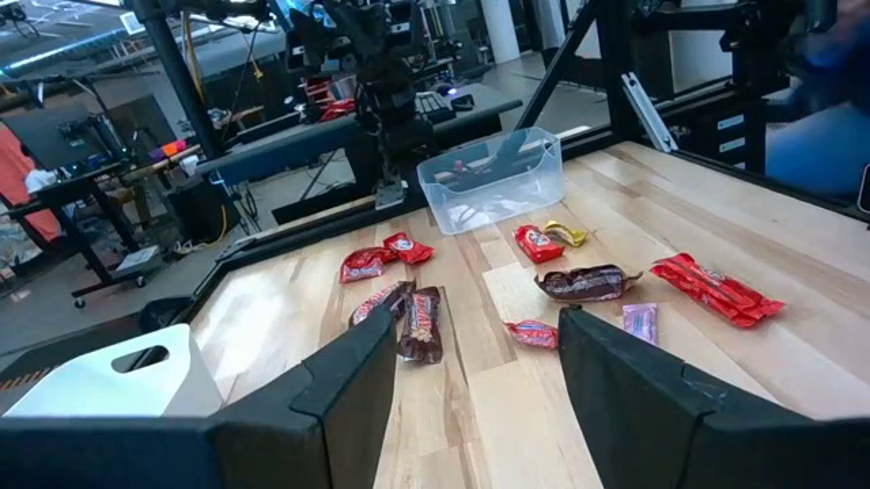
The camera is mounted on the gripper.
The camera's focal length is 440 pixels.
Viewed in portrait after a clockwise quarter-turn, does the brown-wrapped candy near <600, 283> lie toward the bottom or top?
bottom
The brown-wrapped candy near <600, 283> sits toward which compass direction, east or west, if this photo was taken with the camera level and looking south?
west
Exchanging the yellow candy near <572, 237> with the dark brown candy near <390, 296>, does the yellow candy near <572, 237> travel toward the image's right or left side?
left
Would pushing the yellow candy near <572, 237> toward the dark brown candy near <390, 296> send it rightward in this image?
no
